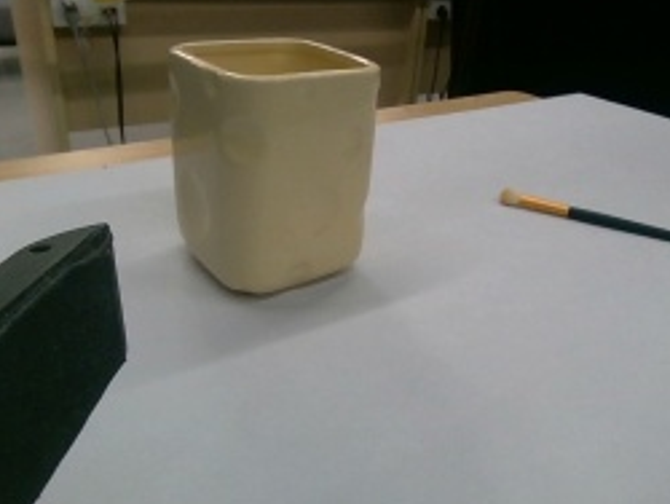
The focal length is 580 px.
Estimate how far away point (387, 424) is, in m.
0.224
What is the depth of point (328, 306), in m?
0.292
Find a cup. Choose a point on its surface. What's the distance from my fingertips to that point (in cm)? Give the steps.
Where the fingertips would meet: at (400, 249), depth ≈ 11.2 cm
Cup: at (274, 97), depth ≈ 24.2 cm
Ahead = object depth - fingertip depth = 24.2 - 11.2 = 13.0 cm
Right of the fingertips ≈ -4.0 cm
Down from the fingertips ≈ -6.1 cm
Straight-line distance = √(ahead² + right² + down²) = √(13.0² + (-4.0)² + (-6.1)²) = 14.9 cm
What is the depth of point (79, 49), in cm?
146.7
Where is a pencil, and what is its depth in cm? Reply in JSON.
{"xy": [534, 205], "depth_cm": 41.3}
